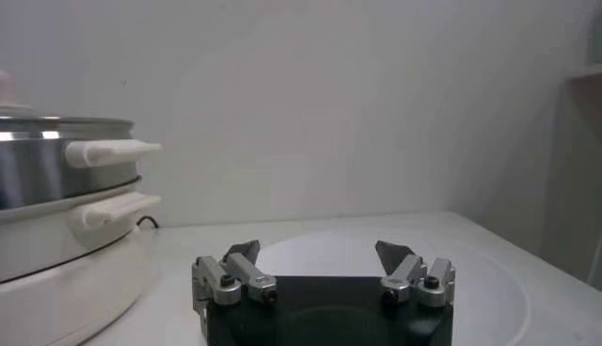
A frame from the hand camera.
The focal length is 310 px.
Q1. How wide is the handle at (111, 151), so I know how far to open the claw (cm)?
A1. Roughly 2.3cm.

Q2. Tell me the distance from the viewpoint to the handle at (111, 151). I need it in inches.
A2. Roughly 11.1in.

